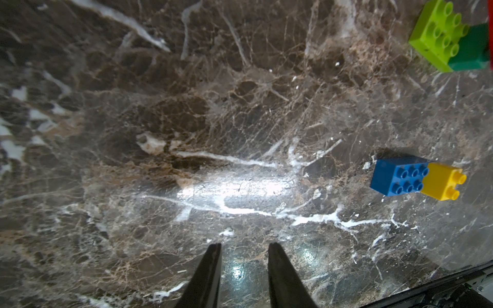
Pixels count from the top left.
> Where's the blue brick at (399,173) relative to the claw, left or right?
right
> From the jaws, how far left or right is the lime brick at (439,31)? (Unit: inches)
6.6 in to the right
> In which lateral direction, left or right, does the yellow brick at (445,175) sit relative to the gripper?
right
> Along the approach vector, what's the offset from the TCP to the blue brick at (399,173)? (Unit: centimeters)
7.9 cm
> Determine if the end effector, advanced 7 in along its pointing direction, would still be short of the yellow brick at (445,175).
no
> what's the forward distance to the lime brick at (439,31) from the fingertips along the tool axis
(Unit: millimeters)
115 mm
